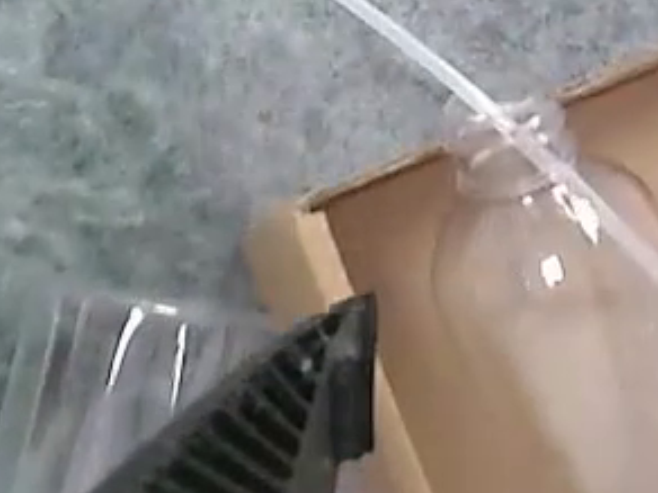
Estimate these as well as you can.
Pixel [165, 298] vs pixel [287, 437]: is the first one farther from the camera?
Yes
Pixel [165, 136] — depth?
Its depth is about 7.8 in.
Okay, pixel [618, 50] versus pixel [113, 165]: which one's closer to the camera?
The closer one is pixel [113, 165].
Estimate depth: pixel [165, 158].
About 7.8 in from the camera.
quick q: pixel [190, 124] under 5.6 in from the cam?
No
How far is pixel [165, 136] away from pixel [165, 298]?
I'd say 1.2 in.
